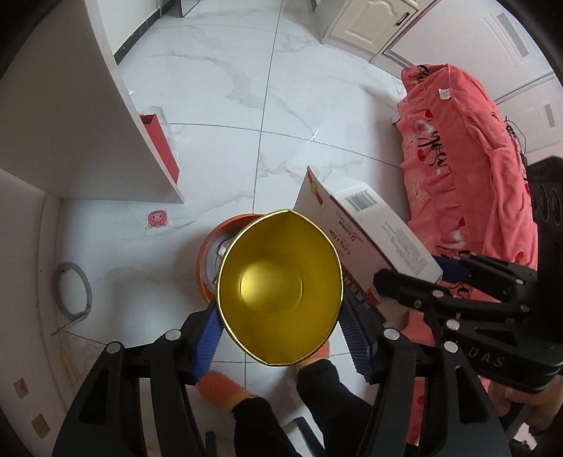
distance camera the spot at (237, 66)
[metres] 0.704 m.
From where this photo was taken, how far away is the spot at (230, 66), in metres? 0.696 m.
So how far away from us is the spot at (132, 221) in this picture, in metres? 0.568 m.
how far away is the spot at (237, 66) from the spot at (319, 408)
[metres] 1.272 m.
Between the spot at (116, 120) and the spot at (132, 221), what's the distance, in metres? 0.468 m.
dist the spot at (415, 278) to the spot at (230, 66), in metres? 1.023 m.
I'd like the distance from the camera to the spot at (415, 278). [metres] 0.113 m.
